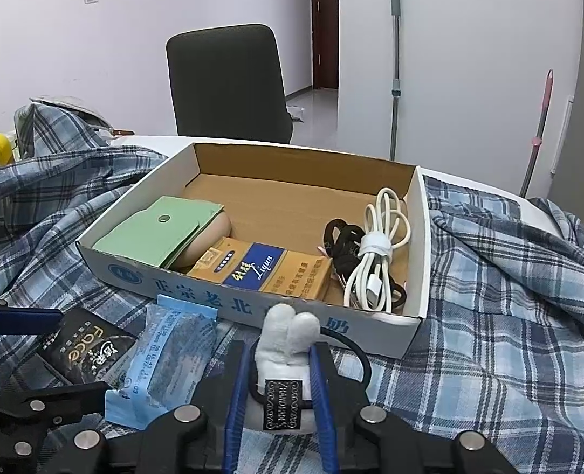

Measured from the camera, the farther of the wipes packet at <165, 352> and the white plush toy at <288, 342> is the wipes packet.
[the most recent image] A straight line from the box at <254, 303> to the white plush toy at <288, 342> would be 7 cm long.
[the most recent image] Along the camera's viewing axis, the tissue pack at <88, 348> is 16 cm out.
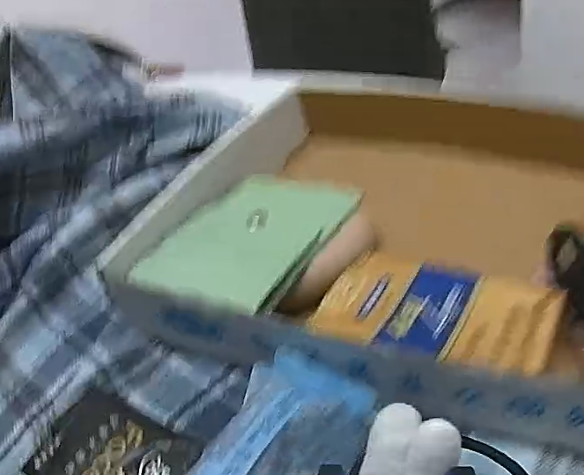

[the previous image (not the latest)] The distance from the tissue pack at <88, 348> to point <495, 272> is 30 cm.
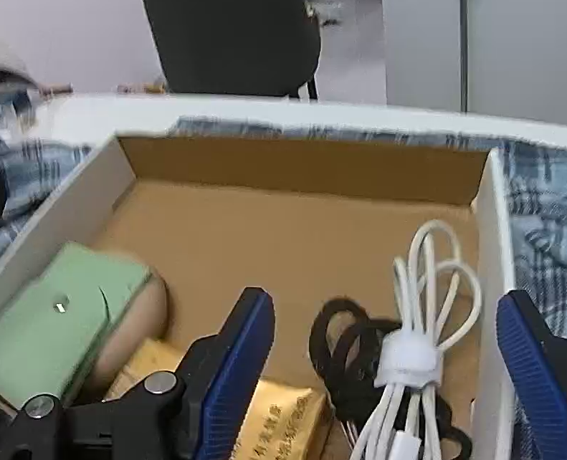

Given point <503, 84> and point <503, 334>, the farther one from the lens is point <503, 84>.
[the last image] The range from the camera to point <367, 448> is 13 cm.
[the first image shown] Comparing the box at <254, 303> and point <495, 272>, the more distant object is point <495, 272>.
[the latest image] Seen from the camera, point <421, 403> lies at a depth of 14 cm.
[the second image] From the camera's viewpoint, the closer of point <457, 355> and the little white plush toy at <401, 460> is the little white plush toy at <401, 460>.
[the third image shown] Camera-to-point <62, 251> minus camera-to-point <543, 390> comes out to 16 cm.
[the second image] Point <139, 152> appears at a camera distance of 33 cm.
